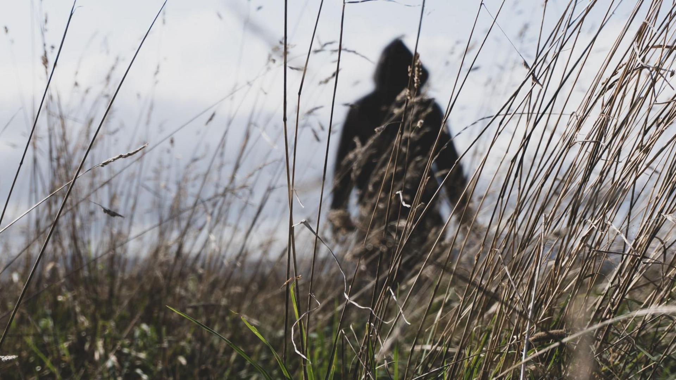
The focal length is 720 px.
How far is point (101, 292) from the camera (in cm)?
307.7
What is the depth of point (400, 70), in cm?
399.8
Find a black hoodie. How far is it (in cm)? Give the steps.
Position in the image: (388, 129)
Edge pixels: (382, 195), (408, 49)
Size in the image = √((408 − 382)² + (195 − 49)²) = 148 px
True size ≈ 80.1 cm
Distance from the camera = focal length × true size ÷ size in the image = 720 × 80.1 ÷ 148 = 389.7 cm
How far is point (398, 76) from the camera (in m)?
4.004
